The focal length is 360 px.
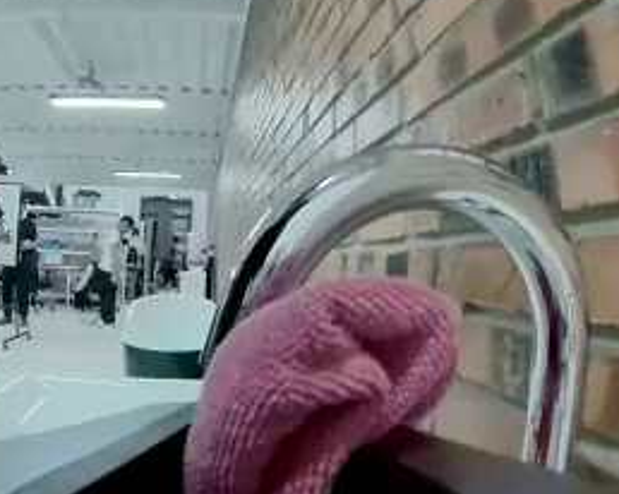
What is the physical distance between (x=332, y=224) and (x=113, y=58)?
12.100 feet

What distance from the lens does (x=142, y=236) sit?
3751 millimetres

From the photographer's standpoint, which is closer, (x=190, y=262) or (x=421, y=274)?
(x=421, y=274)

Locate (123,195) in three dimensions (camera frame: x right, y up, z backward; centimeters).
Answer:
(-227.5, 63.2, -403.6)

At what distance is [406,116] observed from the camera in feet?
1.24

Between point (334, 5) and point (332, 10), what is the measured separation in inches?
0.50

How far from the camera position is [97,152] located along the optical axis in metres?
3.67

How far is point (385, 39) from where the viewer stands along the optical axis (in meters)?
0.41

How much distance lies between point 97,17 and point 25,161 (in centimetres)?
242.0

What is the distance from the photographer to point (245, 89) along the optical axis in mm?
1802

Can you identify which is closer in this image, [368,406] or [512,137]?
[368,406]

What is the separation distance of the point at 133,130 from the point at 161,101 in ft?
2.62

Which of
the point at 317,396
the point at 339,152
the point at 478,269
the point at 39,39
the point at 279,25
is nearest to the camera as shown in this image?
the point at 317,396

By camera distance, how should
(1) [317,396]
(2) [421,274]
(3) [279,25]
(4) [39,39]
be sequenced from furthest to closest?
1. (4) [39,39]
2. (3) [279,25]
3. (2) [421,274]
4. (1) [317,396]

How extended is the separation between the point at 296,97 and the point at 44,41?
301.4 centimetres

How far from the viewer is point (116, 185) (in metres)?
4.02

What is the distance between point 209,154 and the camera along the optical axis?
13.461 ft

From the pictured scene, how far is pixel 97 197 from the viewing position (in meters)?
3.89

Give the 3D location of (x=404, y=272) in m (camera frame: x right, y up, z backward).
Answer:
(0.099, -0.026, -0.383)

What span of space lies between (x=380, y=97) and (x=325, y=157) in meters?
0.21

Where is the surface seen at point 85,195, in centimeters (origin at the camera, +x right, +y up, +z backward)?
(-271.7, 62.1, -383.9)

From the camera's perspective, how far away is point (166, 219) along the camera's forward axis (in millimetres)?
3874
